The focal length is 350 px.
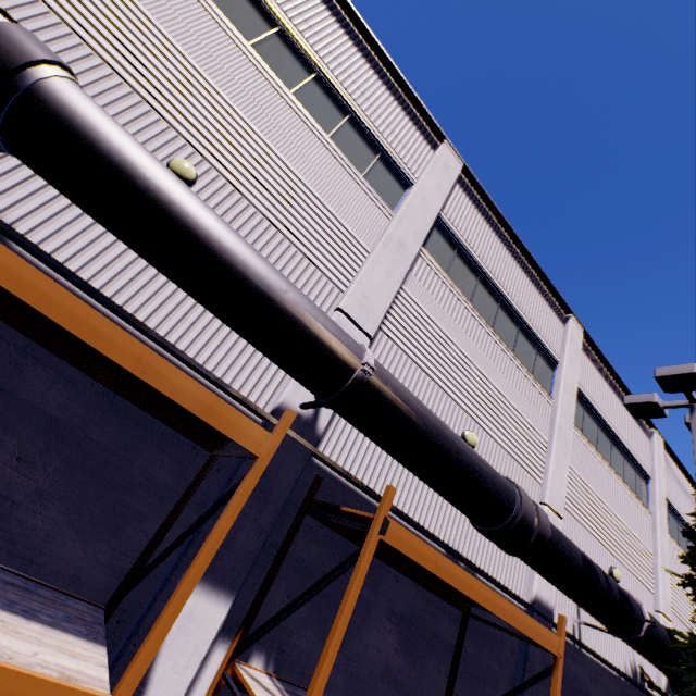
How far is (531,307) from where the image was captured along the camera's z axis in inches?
470

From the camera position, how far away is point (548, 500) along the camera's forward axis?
31.4ft

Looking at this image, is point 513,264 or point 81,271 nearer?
point 81,271

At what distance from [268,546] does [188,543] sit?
122cm

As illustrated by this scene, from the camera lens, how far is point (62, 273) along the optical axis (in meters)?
4.37

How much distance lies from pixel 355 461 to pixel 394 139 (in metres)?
8.36

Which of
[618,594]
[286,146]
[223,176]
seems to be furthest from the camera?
[618,594]

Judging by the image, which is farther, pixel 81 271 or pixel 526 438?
pixel 526 438

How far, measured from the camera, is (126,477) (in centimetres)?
443

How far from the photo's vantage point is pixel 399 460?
571 centimetres

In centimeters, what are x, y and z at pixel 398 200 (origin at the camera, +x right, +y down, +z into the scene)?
(133, -387, 915)

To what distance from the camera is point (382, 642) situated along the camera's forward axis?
6.00 metres

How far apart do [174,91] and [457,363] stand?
8051 millimetres

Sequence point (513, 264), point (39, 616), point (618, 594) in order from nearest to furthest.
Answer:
point (39, 616) → point (618, 594) → point (513, 264)

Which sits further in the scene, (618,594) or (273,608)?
(618,594)

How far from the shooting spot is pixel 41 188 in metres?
4.57

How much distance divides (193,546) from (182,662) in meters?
1.26

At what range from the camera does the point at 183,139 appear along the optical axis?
588 cm

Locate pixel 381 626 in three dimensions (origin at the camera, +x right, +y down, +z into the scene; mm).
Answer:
(577, 4850, 6051)

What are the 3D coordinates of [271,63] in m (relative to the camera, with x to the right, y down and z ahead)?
(-1.67, -6.20, 7.59)

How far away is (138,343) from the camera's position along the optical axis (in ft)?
10.3

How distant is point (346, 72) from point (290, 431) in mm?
8989

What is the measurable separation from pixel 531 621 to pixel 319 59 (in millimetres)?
12093
